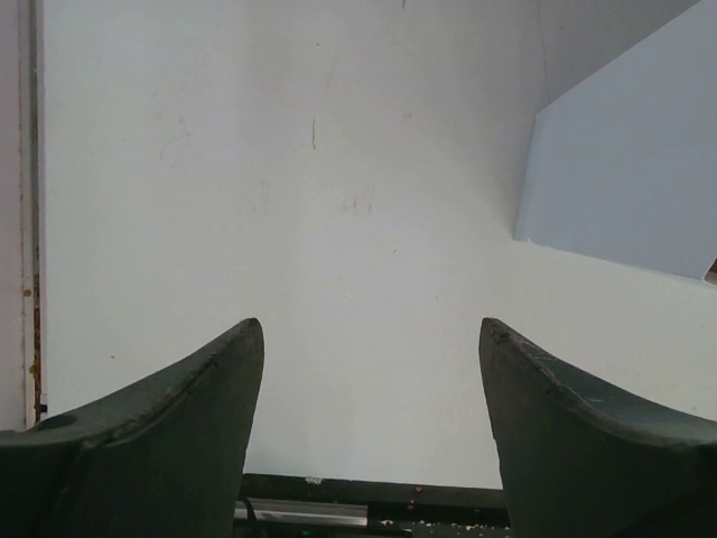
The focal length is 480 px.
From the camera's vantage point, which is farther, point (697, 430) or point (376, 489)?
point (376, 489)

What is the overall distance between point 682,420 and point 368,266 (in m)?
0.365

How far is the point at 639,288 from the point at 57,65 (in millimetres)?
554

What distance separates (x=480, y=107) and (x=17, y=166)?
449 mm

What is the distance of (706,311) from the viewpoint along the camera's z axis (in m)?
0.413

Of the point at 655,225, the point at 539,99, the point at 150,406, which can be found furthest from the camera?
the point at 539,99

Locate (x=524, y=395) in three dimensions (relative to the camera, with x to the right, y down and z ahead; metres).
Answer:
(0.036, 0.027, 0.101)

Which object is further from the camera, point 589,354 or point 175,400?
point 589,354

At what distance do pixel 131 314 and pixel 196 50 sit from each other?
0.244 metres

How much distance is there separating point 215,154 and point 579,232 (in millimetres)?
311

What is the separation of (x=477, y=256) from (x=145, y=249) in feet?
0.987

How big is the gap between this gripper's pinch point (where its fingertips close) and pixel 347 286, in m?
0.285

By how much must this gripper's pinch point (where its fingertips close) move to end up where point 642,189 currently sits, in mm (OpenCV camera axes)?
(124, -54, 61)

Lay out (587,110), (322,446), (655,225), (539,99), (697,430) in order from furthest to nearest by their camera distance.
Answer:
(322,446), (539,99), (587,110), (655,225), (697,430)

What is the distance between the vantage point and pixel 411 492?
449mm

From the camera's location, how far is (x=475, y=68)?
0.411 meters

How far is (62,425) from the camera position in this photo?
74 mm

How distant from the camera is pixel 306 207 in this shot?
431 mm

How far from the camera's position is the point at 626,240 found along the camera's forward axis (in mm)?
214

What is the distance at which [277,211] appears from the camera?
0.433 metres

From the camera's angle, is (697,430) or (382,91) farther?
(382,91)

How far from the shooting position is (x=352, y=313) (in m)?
0.436

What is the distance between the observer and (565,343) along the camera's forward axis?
0.425 m

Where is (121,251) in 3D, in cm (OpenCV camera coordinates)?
(-21.6, -1.6, 44.6)

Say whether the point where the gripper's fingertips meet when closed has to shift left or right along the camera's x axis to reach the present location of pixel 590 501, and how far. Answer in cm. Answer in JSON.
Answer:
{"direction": "right", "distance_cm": 3.1}

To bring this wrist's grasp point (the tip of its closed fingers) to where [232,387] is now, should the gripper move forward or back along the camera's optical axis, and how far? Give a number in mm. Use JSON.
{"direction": "back", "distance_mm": 32}

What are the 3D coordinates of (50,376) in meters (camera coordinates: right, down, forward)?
(-0.290, 0.101, 0.461)
